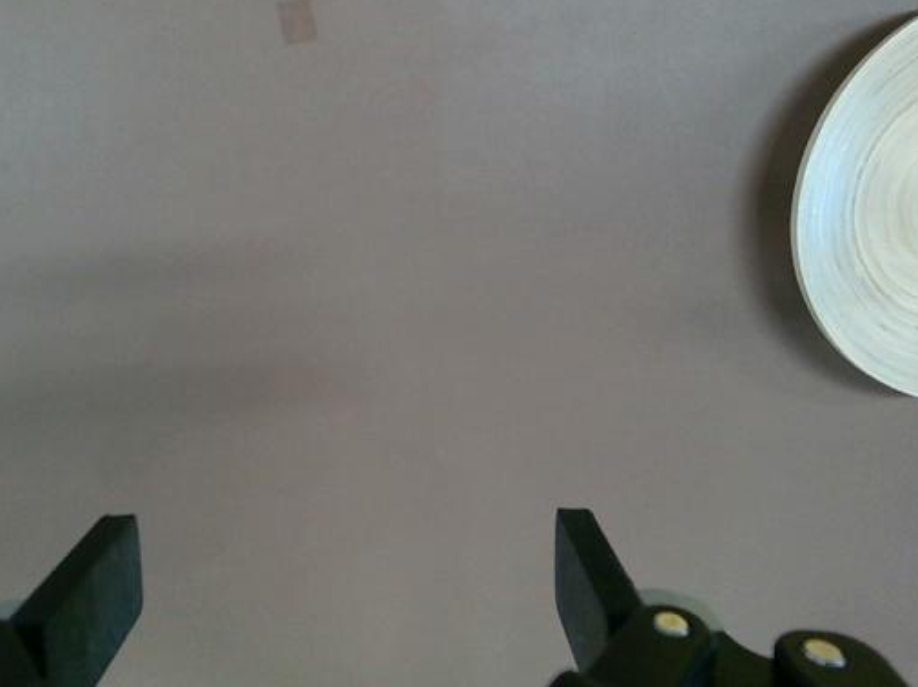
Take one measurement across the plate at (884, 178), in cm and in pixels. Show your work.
True size ≈ 23.9 cm
Edges: (880, 46), (880, 379)
Size in pixels = 379 - 46 = 333 px
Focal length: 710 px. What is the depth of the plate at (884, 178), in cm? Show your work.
Depth = focal length * true size / size in pixels = 710 * 23.9 / 333 = 51.0 cm
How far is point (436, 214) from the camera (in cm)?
51.9
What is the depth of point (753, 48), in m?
0.505
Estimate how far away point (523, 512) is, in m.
0.566
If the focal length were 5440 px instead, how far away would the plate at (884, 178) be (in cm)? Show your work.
Depth = focal length * true size / size in pixels = 5440 * 23.9 / 333 = 390.4 cm
